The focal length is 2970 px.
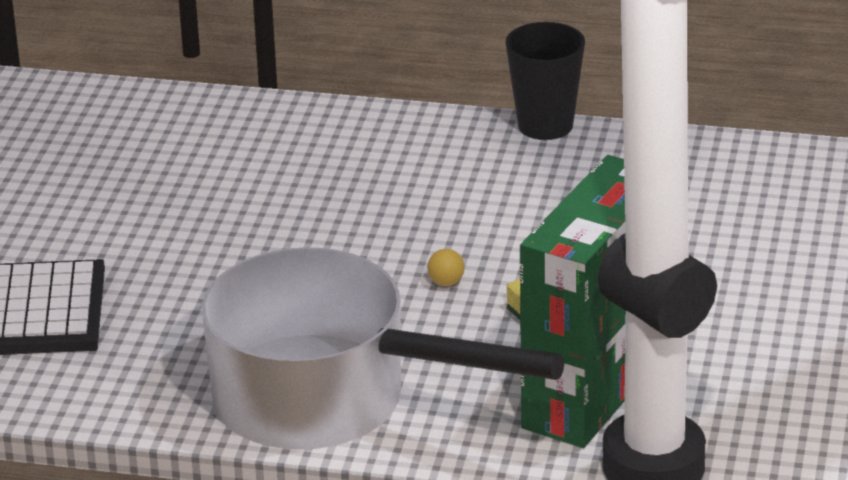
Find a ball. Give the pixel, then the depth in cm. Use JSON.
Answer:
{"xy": [445, 267], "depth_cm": 270.0}

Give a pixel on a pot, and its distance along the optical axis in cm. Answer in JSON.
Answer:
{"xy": [319, 322], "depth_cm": 264.8}

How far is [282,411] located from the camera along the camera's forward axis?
250.2cm

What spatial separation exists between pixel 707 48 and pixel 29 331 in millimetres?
2258

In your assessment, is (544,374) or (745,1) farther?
(745,1)

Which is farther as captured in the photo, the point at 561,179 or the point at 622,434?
the point at 561,179

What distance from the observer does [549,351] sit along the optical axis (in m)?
2.477

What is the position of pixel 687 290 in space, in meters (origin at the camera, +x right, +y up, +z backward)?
(0.209, -0.040, -2.353)

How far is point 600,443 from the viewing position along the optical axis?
252.0 centimetres

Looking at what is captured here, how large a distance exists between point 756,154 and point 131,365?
67.0 centimetres

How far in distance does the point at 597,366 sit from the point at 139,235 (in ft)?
1.746

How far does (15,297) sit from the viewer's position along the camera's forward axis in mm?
2695

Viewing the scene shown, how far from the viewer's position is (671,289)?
2339 millimetres

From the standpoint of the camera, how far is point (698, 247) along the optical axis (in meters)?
2.764

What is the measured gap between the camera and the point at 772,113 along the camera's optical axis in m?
4.554

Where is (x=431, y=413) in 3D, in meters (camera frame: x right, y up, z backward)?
(0.006, -0.150, -2.561)

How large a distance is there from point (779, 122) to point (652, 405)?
7.097ft

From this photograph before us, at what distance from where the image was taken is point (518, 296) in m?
2.660

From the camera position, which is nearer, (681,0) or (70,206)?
(681,0)
